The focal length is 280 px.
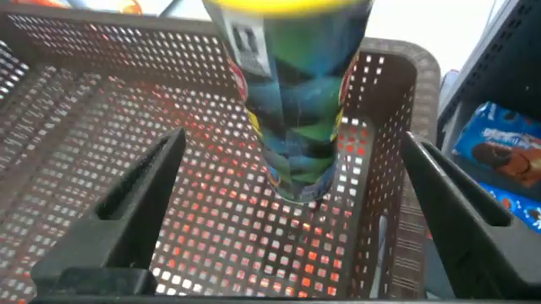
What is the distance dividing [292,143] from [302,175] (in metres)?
0.044

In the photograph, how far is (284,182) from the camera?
0.218m

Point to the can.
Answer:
(302, 110)

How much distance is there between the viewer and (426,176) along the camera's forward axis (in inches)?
4.29

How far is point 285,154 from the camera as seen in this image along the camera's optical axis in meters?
0.172

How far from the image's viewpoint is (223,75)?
30.9 cm

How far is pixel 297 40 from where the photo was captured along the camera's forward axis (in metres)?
0.099

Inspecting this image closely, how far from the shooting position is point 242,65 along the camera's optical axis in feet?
0.388

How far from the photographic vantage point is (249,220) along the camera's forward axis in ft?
0.891

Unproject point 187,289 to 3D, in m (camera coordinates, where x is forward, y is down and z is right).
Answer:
(0.255, 0.124, -0.077)

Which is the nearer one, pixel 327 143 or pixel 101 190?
pixel 327 143

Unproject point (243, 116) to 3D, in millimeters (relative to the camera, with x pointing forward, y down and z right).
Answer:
(320, -45, -31)

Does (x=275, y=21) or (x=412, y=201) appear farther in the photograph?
(x=412, y=201)

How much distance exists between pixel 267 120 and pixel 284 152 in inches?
1.22

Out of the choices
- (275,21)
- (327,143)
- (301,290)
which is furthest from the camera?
(301,290)

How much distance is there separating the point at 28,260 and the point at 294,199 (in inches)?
10.99

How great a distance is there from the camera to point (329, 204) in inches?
10.50

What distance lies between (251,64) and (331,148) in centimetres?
8.5
